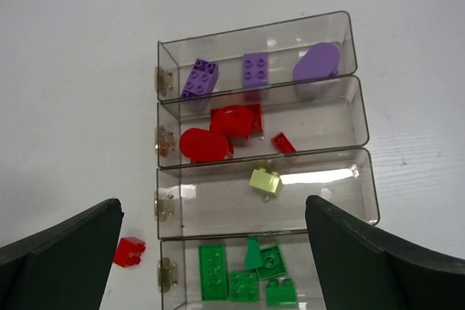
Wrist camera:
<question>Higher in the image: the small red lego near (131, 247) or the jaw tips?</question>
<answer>the jaw tips</answer>
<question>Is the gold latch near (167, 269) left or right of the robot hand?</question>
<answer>left</answer>
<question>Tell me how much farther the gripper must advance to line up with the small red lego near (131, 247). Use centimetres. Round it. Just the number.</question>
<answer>9</answer>
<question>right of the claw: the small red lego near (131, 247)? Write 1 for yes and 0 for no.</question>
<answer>0</answer>
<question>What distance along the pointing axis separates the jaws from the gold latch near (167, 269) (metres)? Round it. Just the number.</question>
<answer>0.06</answer>
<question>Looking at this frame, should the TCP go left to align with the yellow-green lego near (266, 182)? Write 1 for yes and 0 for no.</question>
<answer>0</answer>
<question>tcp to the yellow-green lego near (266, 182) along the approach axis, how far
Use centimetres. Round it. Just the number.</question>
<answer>13</answer>
